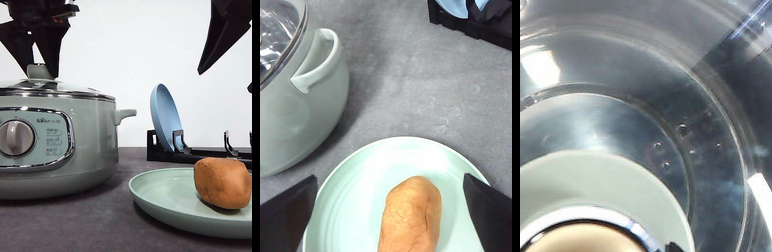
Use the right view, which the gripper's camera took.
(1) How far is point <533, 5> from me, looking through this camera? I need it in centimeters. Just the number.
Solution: 18.8
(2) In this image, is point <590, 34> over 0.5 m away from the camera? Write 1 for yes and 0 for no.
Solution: 0
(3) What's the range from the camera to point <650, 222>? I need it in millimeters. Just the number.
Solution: 115
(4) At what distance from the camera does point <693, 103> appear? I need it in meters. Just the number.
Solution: 0.254
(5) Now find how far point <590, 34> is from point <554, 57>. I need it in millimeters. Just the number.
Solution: 25
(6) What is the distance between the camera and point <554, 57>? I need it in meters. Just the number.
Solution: 0.235
